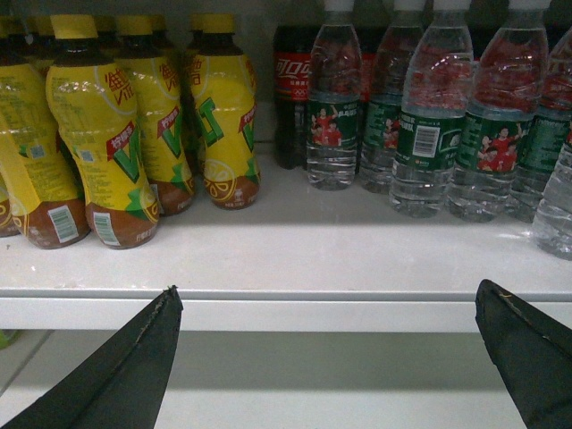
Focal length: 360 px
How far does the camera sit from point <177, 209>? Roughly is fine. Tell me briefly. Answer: 413 millimetres or so.
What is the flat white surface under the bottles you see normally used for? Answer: It is a shelf, used for storing or displaying items.
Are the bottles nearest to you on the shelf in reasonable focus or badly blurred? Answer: In reasonable focus
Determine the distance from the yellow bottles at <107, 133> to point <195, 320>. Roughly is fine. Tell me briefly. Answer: 174 millimetres
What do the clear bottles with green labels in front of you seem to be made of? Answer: Clear plastic
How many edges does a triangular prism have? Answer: Nine
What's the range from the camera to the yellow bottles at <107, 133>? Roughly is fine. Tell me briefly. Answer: The yellow bottles at <107, 133> sit about 297 millimetres away.
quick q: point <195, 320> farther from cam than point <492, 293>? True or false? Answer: True
